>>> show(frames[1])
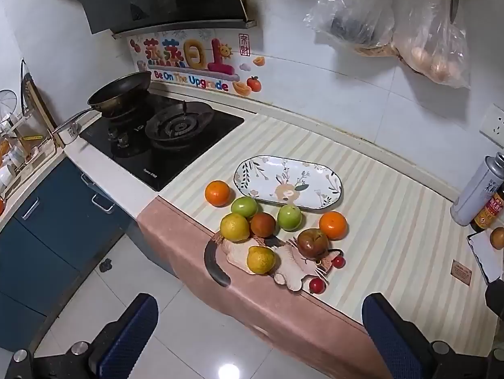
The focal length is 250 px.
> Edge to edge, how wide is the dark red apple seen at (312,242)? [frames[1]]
67 mm
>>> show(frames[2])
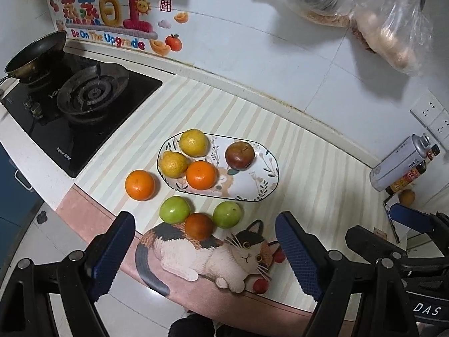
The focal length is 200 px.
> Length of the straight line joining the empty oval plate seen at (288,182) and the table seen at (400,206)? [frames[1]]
317 mm
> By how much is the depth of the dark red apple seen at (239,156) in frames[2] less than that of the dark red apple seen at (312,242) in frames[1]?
65 mm
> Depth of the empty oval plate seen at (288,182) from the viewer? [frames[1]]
652 mm
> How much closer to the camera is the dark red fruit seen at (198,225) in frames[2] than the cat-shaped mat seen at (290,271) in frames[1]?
157 mm
